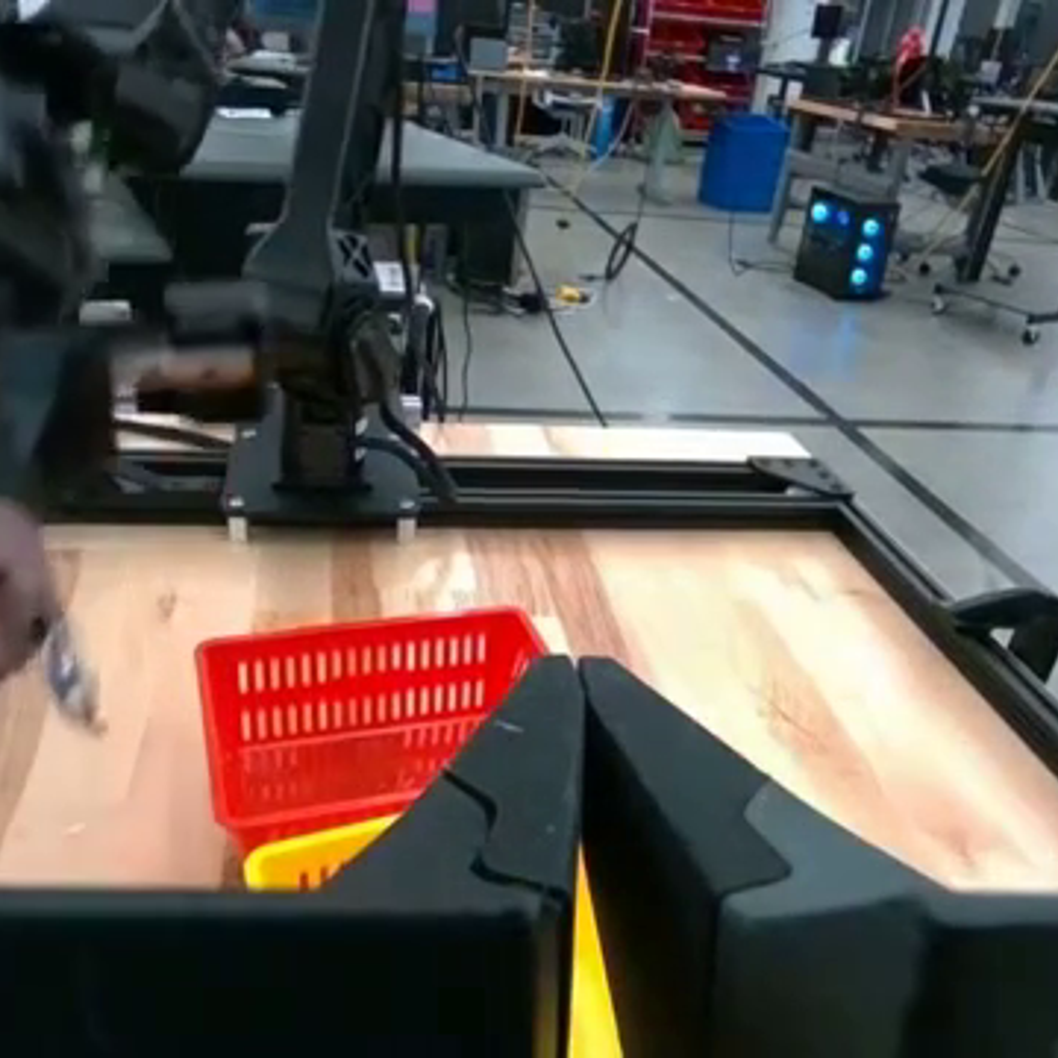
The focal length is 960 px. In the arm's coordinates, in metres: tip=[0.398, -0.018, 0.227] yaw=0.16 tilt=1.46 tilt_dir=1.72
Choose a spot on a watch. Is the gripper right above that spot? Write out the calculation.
Watch: pixel (19, 615)
Going straight down, the gripper lands: below the image
Gap right in the image ≈ -0.140 m
Gap up in the image ≈ 0.145 m
Image right, in the arm's axes = (cos(yaw), sin(yaw)) = (cos(0.16), sin(0.16)) = (0.987, 0.159)
Image up, in the arm's axes = (-sin(yaw), cos(yaw)) = (-0.159, 0.987)
Move = gap right × image right + gap up × image up = -0.140 × (0.987, 0.159) + 0.145 × (-0.159, 0.987) = (-0.161, 0.121) m
Target = tip + move = (0.398, -0.018) + (-0.161, 0.121) = (0.237, 0.103) m
Distance to move = √((-0.161)² + 0.121²) = 0.201 m
Lined up (within 0.02 m)? 0.201 ≥ 0.02, so no
